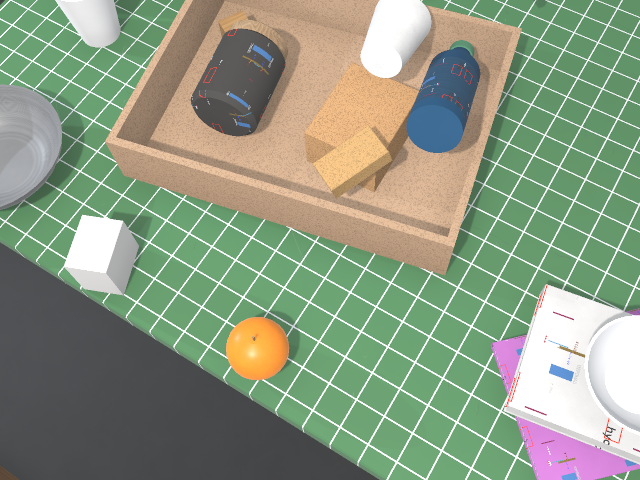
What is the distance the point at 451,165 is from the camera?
2.805ft

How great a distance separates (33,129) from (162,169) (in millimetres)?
201

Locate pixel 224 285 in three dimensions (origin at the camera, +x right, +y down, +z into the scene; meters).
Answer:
(-0.107, 0.051, 0.803)

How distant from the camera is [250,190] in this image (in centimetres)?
78.1

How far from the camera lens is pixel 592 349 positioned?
0.69m

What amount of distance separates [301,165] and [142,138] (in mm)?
195

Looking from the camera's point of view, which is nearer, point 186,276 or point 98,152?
point 186,276

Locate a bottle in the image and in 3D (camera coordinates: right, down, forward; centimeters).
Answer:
(444, 99), at (12.8, -14.5, 74.1)

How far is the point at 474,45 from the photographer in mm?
887

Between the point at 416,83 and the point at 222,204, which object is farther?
the point at 416,83

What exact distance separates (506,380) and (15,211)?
1.941ft

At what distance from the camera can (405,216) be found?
0.83 meters

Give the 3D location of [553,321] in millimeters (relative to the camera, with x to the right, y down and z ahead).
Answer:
(238, 83, 734)

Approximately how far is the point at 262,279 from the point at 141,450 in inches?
36.01

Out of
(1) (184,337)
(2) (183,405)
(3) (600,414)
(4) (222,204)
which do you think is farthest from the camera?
(2) (183,405)

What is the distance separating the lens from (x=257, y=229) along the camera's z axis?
832 mm

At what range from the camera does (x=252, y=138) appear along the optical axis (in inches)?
34.71

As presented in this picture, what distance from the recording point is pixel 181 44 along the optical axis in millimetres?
892
